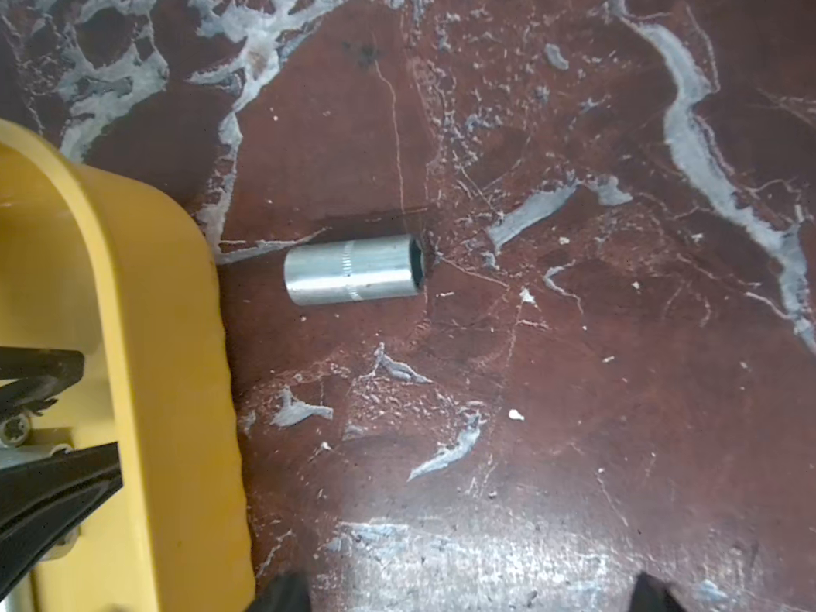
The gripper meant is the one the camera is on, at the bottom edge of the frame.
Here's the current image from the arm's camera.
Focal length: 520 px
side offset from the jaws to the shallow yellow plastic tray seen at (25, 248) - Left: 19 centimeters
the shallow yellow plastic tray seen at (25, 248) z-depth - 22 centimeters
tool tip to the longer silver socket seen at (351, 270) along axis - 10 centimeters
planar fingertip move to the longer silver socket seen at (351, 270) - Left: 4 centimeters; up: 2 centimeters
